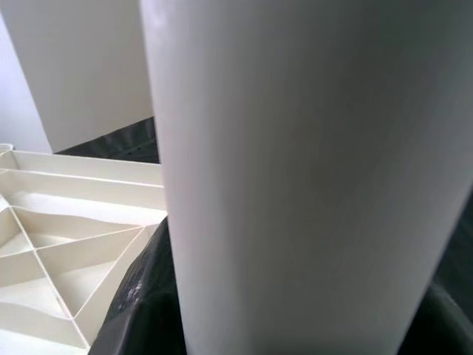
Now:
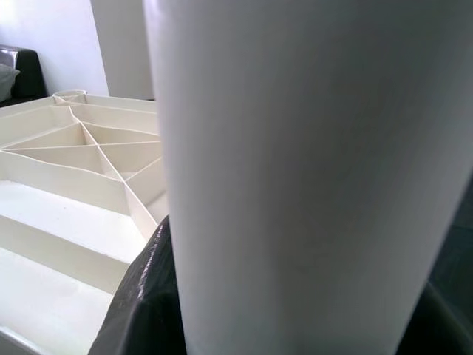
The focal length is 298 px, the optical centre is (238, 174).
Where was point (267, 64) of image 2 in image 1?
out of view
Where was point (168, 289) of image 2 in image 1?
on the gripper
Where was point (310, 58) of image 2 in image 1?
out of view
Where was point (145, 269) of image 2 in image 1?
on the gripper
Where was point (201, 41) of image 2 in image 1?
out of view
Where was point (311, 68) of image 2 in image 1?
out of view
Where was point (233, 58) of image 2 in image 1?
out of view
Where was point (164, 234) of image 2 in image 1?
on the gripper
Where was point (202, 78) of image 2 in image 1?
out of view
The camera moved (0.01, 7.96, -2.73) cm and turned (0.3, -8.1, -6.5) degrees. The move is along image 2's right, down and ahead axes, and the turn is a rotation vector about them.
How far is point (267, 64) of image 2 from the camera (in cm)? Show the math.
Match in image 1: out of view, so can't triangulate
Estimated depth ≈ 4.2 cm
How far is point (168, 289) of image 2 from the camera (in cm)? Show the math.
Match in image 1: it moves with the camera, so can't triangulate
Estimated depth ≈ 5.9 cm
